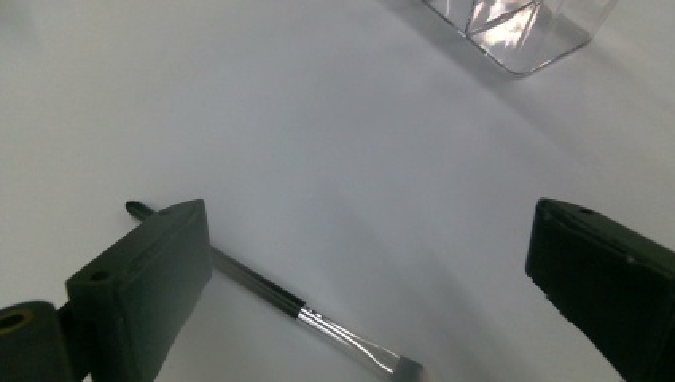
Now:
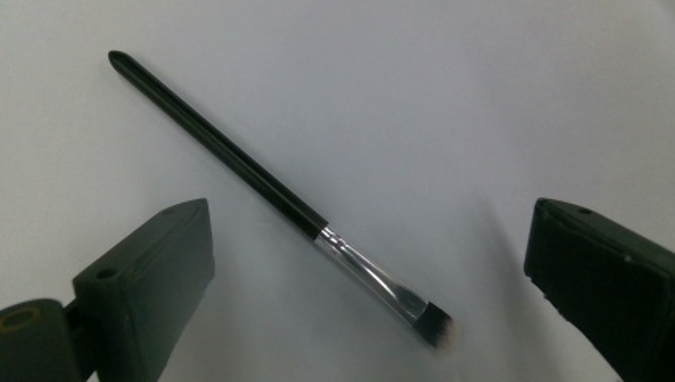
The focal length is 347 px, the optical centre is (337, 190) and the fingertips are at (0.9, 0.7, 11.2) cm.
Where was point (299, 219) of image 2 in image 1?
[281, 304]
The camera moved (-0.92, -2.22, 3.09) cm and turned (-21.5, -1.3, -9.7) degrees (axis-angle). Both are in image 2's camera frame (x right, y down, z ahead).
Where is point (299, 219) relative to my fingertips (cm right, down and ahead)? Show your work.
Same point in image 1: (281, 304)
Lens distortion: small
Without the rotation = (281, 304) rotated by (21.5, 1.3, 9.7) degrees = (285, 161)
Shift in y = 161 - 219 = -58 px
Pixels from centre = 161 - 190 = -29 px
Depth = (focal length · move down - pixels from centre · move ahead) / shift = (347 · (-2.22) - (-29) · 3.09) / (-58) = (-770.34 - (-89.61)) / (-58) = -680.73 / (-58) = 11.7 cm
Right of the camera = (x - centre x) · depth / focal length = (299 - 337) · 11.7 / 347 = -1.3 cm
Down from the camera = (y - centre y) · depth / focal length = (219 - 190) · 11.7 / 347 = 1.0 cm
Offset = (right, down, depth) - fingertips = (-1.3, 1.0, 11.7) - (0.9, 0.7, 11.2) = (-2.2, 0.3, 0.5) cm
Between the fingers? maybe
